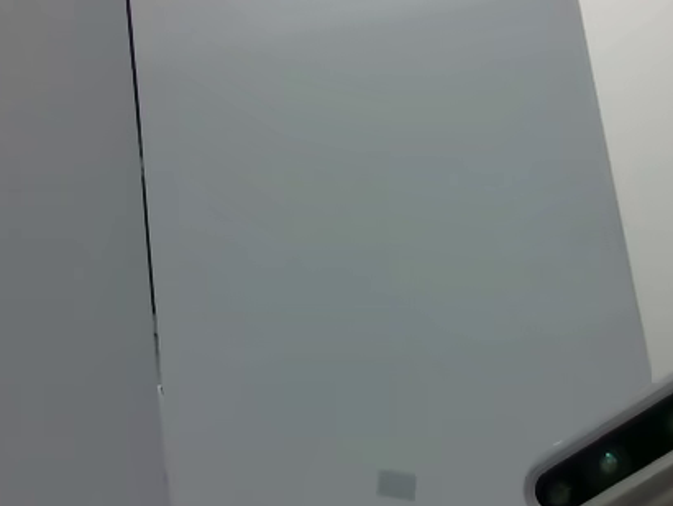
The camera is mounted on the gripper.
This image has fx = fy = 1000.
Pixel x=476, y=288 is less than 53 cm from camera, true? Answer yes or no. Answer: No.
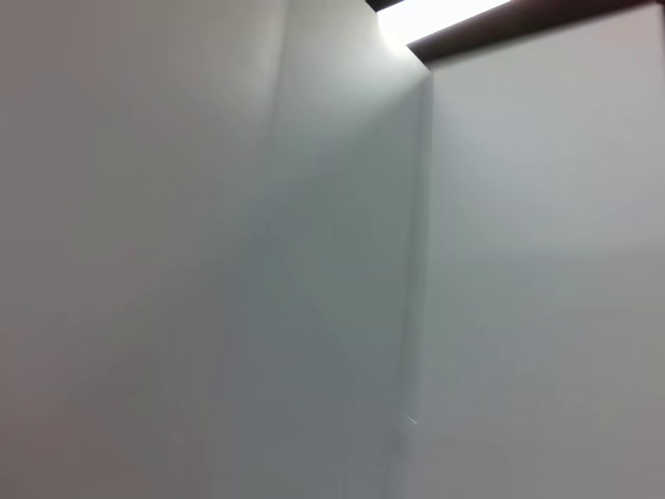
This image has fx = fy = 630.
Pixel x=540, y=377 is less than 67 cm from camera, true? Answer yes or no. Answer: No.
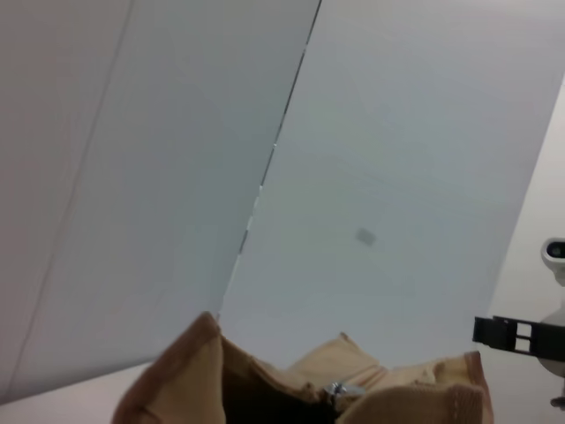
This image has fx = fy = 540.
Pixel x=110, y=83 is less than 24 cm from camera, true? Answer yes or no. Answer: No.
